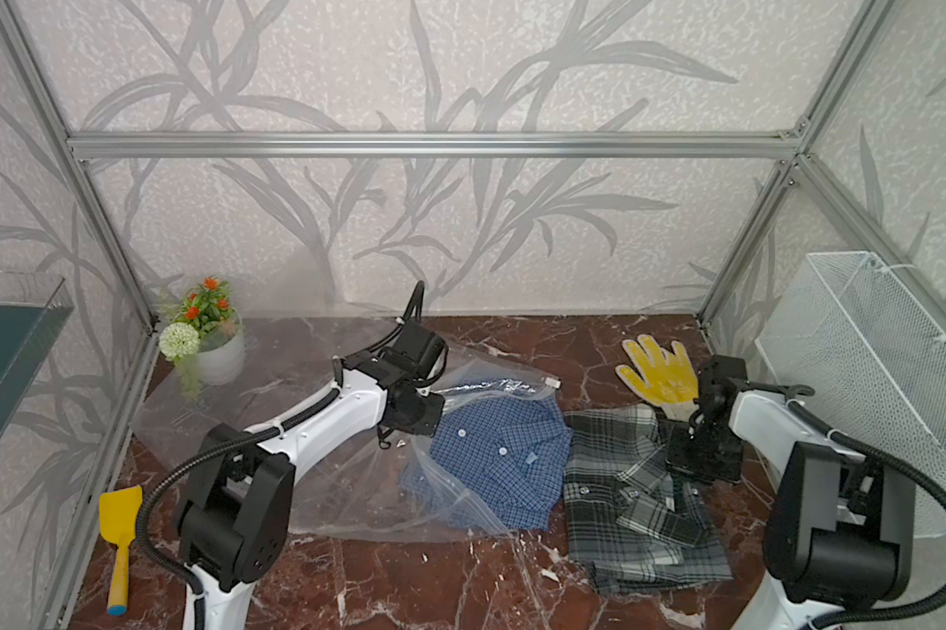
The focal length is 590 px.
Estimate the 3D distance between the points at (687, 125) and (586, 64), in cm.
21.1
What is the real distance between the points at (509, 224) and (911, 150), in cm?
57.6
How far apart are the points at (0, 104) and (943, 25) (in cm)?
124.8
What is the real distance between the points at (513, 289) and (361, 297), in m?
0.320
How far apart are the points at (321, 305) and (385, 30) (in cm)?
55.1
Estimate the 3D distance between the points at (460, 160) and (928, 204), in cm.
64.6
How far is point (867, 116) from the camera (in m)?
0.854
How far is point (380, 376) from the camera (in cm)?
68.8
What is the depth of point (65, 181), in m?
0.982
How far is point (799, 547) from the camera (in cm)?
50.6
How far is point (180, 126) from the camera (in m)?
0.953
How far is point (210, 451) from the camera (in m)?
0.505
